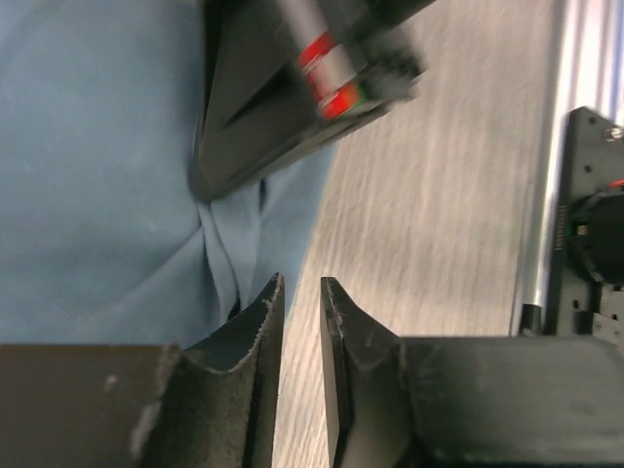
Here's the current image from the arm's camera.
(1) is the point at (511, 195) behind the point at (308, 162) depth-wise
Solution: yes
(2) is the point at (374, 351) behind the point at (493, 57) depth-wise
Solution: no
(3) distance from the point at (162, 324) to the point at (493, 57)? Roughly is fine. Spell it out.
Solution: two hundred seventy-seven millimetres
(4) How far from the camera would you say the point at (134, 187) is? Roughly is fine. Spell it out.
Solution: one hundred sixty-four millimetres
